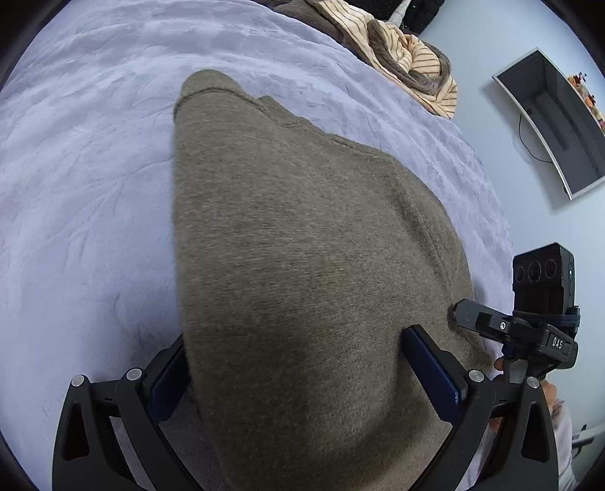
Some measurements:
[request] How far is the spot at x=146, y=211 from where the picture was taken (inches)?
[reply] I'd estimate 3.8 inches.
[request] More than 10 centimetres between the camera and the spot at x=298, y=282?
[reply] no
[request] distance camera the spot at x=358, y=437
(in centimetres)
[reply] That's 7.3 centimetres.
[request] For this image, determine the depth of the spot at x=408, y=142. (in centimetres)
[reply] The camera is 23.5 centimetres from the spot at x=408, y=142.
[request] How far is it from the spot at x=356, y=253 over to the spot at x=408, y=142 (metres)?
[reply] Looks like 0.220 metres.
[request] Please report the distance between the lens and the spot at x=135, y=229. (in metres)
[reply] 0.092 metres or so.
